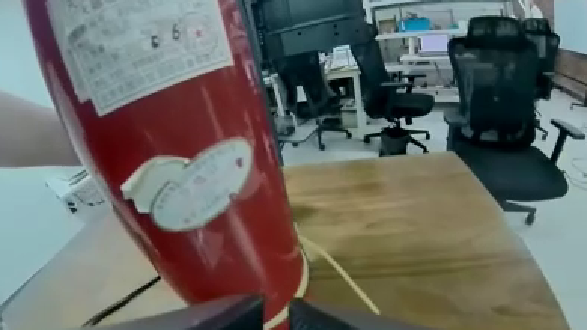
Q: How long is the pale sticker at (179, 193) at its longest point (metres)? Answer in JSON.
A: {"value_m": 0.060}
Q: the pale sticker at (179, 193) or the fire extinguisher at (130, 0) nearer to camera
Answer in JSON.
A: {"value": "fire extinguisher"}
